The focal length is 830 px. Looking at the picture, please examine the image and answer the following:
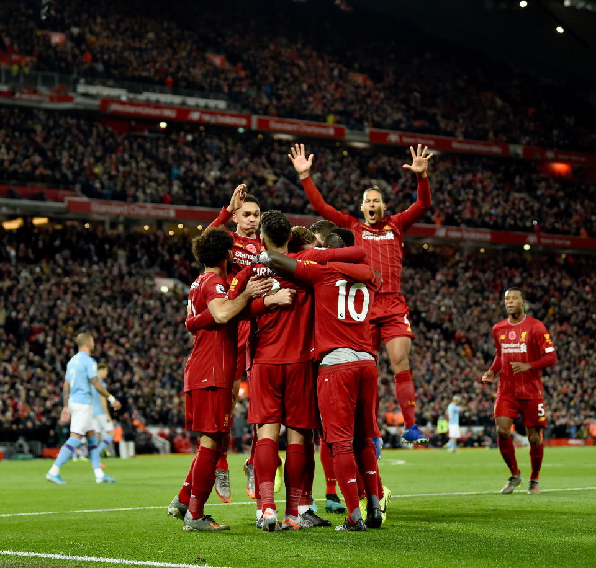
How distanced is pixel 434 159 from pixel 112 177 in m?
20.0

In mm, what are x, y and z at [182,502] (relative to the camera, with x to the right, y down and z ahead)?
(-1040, 1976, 7516)

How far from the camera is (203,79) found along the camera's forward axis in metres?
43.0

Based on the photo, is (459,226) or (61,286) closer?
(61,286)

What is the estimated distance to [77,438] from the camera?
46.0 feet

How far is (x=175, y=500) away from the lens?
7.47 metres

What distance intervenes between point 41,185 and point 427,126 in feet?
73.2

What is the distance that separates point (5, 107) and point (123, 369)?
15746mm

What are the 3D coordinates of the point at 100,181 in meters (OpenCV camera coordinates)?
(-8.71, -4.54, 36.78)

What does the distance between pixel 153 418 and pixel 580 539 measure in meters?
22.6

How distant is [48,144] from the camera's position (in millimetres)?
36781

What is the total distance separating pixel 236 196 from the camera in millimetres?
8383

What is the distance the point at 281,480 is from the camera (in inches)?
373

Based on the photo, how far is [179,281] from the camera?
36469 millimetres

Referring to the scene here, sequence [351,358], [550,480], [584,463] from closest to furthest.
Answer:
[351,358], [550,480], [584,463]

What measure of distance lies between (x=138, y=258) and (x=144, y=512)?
94.2 ft

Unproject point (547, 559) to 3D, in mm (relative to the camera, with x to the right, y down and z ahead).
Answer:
(1606, 1778, 5363)

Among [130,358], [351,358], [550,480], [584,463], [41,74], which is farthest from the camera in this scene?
[41,74]

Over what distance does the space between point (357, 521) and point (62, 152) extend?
32.7m

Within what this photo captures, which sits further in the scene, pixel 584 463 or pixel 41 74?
pixel 41 74

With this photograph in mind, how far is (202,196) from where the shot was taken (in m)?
38.9

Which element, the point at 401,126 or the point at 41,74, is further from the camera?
the point at 401,126

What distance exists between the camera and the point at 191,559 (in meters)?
5.43
